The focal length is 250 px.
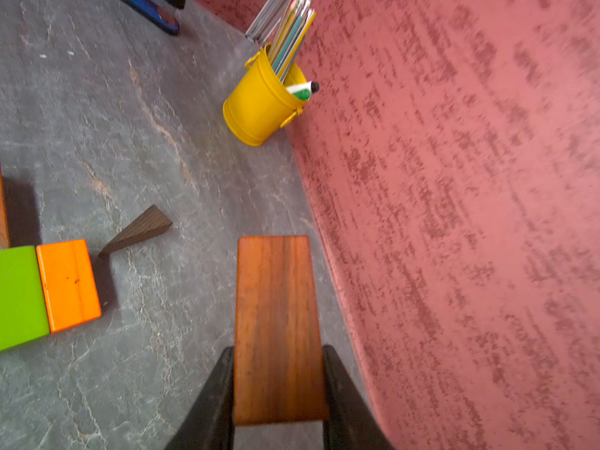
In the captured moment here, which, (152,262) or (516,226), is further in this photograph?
(516,226)

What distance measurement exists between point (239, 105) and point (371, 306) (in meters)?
0.39

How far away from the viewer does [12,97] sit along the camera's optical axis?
201 millimetres

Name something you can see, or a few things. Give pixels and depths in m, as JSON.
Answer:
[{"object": "wedge", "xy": [276, 304], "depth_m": 0.092}]

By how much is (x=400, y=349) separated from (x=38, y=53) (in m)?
0.59

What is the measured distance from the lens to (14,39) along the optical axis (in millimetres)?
217

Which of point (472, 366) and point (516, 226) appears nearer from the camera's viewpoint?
point (516, 226)

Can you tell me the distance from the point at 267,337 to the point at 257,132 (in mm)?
375

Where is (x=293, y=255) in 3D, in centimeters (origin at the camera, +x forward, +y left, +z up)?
(10.1, 0.3, -1.1)

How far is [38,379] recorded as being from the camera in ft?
0.53

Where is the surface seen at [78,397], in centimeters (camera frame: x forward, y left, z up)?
(17.5, 16.8, -12.2)

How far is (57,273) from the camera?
0.547 ft

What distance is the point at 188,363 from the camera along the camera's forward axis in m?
0.24

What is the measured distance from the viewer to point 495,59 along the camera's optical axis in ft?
1.16

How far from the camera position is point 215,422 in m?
0.06

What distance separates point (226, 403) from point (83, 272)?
180mm

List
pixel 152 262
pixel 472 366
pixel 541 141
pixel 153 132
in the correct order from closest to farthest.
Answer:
pixel 152 262
pixel 153 132
pixel 541 141
pixel 472 366

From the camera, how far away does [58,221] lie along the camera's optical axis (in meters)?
0.20
